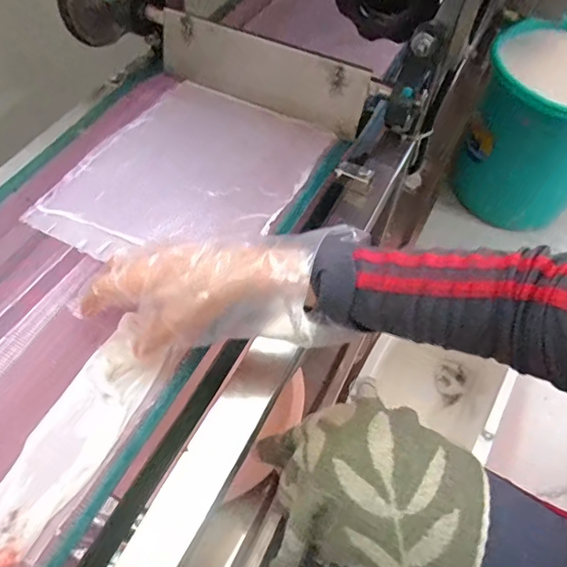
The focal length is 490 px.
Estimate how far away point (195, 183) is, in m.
0.53
